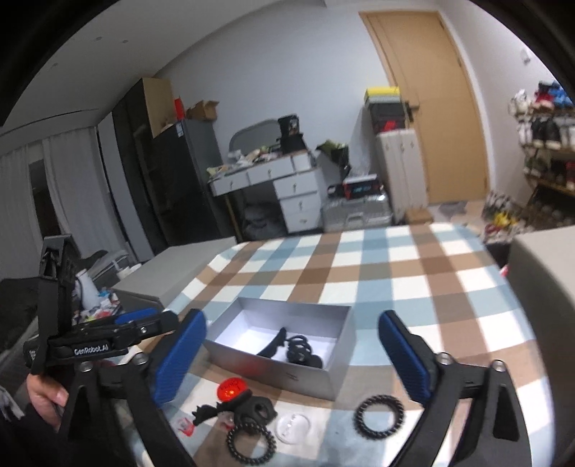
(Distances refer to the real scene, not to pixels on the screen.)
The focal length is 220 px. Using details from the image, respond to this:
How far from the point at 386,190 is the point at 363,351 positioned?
156.2cm

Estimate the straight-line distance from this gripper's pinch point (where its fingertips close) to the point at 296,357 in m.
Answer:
0.126

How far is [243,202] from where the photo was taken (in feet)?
7.475

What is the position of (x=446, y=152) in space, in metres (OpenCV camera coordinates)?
(1.444, -0.919, 1.582)

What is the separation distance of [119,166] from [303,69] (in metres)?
2.534

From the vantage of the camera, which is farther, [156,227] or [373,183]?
[156,227]

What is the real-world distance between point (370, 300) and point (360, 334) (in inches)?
3.06

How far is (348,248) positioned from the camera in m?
0.537

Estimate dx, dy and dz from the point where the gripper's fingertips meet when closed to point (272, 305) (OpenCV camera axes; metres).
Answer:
(-0.030, 0.044, 0.179)

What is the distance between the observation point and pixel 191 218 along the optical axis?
209.9 cm

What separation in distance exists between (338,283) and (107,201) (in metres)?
3.544

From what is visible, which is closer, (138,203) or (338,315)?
(338,315)

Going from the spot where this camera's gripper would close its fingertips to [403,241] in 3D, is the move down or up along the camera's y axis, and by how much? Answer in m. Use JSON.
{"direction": "up", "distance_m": 0.056}

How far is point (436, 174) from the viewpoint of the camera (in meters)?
1.712

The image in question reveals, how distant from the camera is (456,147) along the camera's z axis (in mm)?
1520

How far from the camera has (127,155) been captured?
2041mm

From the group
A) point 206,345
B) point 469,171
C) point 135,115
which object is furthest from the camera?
point 135,115

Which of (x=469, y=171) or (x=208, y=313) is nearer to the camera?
(x=208, y=313)

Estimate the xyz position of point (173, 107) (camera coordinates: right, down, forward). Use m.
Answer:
(-1.471, -1.737, 2.002)

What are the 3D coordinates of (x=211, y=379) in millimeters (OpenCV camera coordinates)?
(-117, 187, 263)

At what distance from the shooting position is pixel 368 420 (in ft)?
0.535

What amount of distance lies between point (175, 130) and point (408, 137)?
2010mm

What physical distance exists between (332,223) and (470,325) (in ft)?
4.300

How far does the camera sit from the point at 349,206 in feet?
4.609

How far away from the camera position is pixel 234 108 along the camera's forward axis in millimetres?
1945

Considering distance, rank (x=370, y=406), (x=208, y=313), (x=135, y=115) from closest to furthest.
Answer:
(x=370, y=406) < (x=208, y=313) < (x=135, y=115)

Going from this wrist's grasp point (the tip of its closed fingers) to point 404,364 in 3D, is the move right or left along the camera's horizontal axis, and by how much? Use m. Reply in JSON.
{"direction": "right", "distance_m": 0.046}
